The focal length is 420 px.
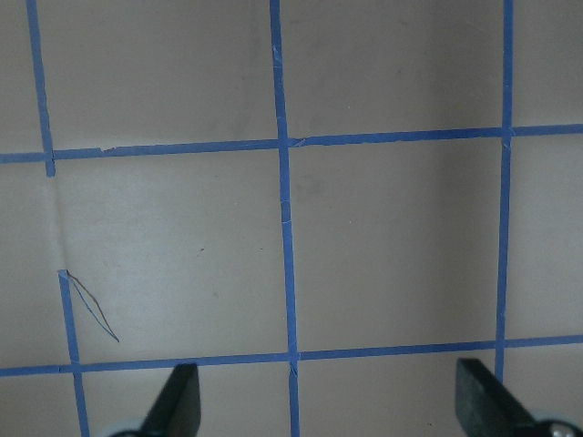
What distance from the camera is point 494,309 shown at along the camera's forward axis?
0.482 m

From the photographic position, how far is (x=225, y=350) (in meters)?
0.482

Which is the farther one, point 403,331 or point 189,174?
point 403,331

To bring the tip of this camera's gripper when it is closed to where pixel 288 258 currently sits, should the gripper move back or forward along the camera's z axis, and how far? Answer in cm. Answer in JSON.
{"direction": "forward", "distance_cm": 30.7}

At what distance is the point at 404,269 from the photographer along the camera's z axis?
47.2 centimetres

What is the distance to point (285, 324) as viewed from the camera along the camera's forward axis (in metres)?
0.479

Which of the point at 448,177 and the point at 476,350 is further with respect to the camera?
the point at 476,350

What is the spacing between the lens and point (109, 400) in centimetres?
48.9

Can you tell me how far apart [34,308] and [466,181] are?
49.6cm

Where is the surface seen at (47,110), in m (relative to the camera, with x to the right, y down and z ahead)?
(-0.254, -0.112, 0.437)

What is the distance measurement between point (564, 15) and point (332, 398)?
1.594 ft

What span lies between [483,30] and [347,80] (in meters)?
0.148

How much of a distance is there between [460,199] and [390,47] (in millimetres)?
178

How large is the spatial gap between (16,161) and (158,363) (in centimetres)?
26.7

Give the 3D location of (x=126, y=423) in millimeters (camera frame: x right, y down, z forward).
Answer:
(-196, 240, 494)

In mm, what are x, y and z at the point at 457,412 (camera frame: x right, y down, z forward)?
(56, 66, 143)

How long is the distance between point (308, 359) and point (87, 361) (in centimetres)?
25.1

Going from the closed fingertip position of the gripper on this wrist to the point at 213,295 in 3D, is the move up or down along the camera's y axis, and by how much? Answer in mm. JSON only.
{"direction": "down", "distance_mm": 28}

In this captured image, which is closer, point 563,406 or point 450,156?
point 450,156

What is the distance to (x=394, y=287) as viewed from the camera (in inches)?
18.72

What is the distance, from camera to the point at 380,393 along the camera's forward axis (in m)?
0.495

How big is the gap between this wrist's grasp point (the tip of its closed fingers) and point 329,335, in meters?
0.332

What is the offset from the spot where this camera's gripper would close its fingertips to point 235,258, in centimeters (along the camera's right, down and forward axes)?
(-7.5, -1.4, 30.6)

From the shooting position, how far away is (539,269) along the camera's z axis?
1.561ft

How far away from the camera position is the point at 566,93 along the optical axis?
1.465ft
